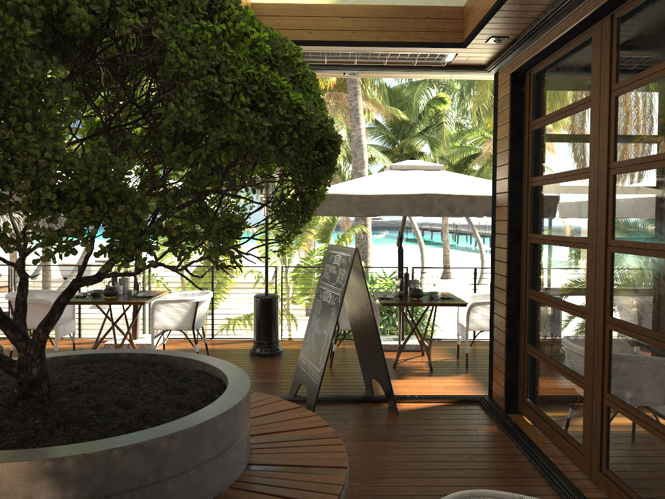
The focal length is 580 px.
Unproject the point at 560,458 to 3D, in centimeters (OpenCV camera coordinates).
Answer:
(157, 151, 396)

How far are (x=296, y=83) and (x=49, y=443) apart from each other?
1583mm

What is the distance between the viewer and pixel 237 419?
96.5 inches

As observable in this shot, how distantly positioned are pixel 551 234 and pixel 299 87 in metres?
2.79

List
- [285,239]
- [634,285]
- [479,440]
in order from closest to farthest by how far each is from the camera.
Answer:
[285,239] < [634,285] < [479,440]

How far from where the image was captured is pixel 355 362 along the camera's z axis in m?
6.53

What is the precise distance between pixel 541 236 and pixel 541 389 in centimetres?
117

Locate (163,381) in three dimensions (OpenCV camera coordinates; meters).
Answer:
(-0.82, 0.70, 2.80)

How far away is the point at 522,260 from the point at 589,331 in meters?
1.25

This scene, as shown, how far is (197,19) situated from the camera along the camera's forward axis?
2.03m

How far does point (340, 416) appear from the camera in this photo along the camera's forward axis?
15.6 feet

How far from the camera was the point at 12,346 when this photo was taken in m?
6.22

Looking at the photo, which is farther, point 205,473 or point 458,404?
point 458,404

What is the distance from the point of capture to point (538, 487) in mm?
3523

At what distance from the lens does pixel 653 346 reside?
2937 mm

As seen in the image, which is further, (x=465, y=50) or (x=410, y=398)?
(x=410, y=398)

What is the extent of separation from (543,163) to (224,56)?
3.29m

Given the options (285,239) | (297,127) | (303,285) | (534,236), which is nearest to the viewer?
(297,127)

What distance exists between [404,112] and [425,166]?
28.0 m

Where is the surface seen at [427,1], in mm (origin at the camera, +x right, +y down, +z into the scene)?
(758, -1887, 4590)

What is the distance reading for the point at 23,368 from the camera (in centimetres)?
250

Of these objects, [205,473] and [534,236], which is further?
[534,236]

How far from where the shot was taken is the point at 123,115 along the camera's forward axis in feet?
12.0
